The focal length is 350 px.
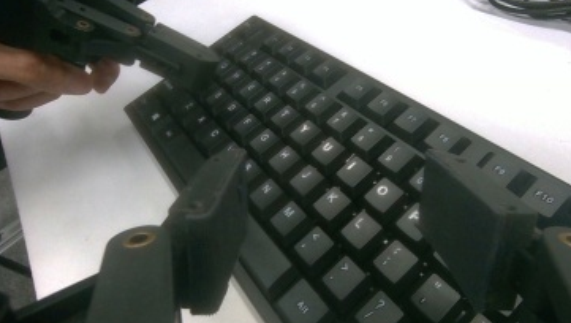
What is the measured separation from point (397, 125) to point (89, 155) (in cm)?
22.2

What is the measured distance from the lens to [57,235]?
8.87 inches

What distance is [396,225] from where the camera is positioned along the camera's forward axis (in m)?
0.144

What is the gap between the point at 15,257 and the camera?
1062mm

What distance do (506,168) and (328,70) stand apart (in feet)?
0.372

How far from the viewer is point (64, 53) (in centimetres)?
17.7

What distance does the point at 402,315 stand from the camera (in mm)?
124

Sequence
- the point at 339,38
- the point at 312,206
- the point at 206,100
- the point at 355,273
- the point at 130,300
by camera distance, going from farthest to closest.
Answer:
the point at 339,38
the point at 206,100
the point at 312,206
the point at 355,273
the point at 130,300

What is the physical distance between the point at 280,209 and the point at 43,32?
0.473ft

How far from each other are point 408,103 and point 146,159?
0.176m

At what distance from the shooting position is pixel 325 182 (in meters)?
0.168

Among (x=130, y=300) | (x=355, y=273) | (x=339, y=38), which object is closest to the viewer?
(x=130, y=300)

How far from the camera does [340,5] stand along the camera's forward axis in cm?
29.0

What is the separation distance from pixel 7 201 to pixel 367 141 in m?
1.451

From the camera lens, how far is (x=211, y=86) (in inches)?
9.41

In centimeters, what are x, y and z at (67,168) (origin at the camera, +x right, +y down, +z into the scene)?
(-16.0, 0.5, 26.1)

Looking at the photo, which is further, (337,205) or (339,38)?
(339,38)

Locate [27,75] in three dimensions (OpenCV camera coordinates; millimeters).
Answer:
(-134, -45, 184)

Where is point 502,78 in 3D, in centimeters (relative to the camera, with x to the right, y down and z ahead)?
(13.1, -5.0, 19.9)

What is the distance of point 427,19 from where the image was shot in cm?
24.8

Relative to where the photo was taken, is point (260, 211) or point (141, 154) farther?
point (141, 154)

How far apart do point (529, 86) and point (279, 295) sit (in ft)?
0.592
